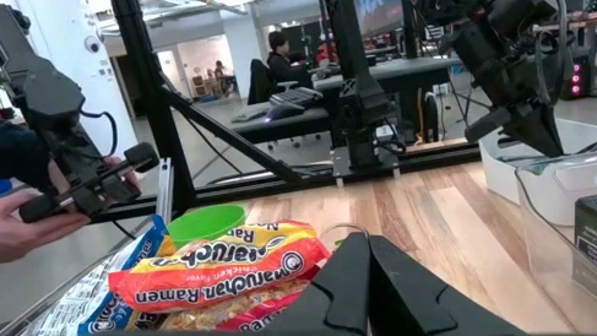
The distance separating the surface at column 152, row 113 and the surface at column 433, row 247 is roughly 56.4 cm.
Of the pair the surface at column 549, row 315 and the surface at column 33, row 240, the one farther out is the surface at column 33, row 240.
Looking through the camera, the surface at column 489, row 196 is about 56.9 cm away.
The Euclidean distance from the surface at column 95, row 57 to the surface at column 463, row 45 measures 392.1 cm.
